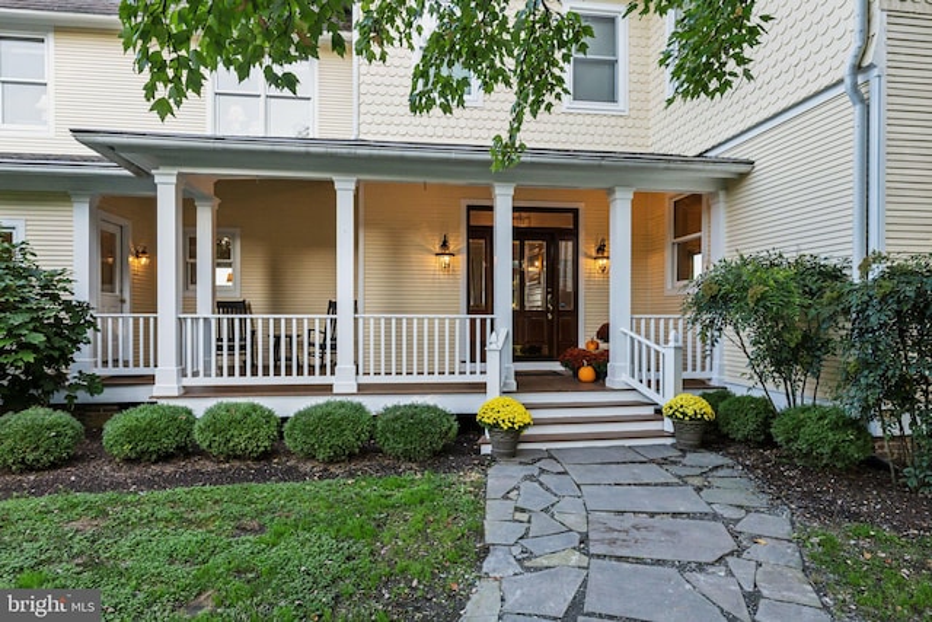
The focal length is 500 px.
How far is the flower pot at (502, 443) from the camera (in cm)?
516.0
